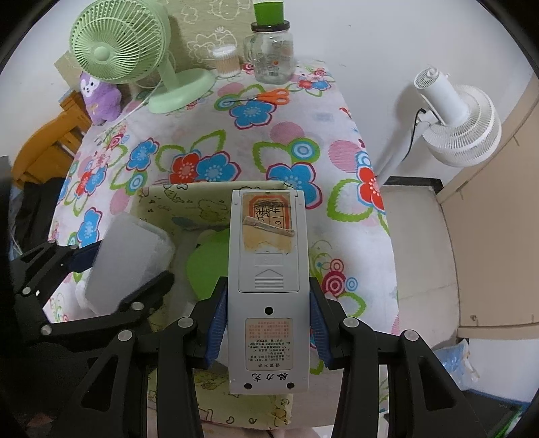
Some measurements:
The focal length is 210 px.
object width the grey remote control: 4.2 centimetres
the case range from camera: 12.5 centimetres
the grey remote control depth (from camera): 10.8 centimetres
